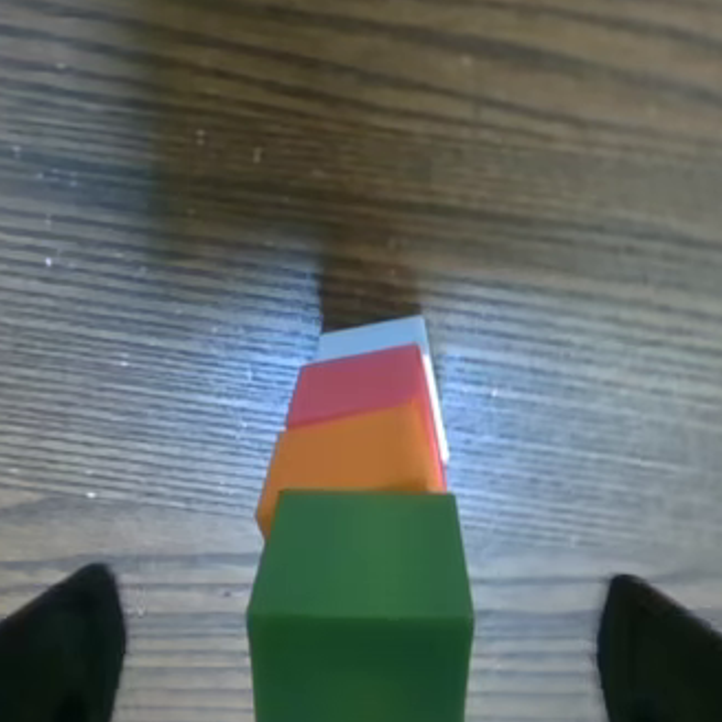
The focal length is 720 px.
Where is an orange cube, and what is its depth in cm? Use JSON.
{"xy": [348, 461], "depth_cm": 11.3}
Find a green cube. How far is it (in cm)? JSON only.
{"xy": [364, 624], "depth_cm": 8.2}
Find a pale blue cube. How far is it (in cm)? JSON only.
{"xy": [375, 335], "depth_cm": 16.8}
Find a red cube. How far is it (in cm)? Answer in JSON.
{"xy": [364, 390], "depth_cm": 13.3}
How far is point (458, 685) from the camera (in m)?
0.085
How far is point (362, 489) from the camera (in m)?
0.106
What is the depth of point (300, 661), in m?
0.085
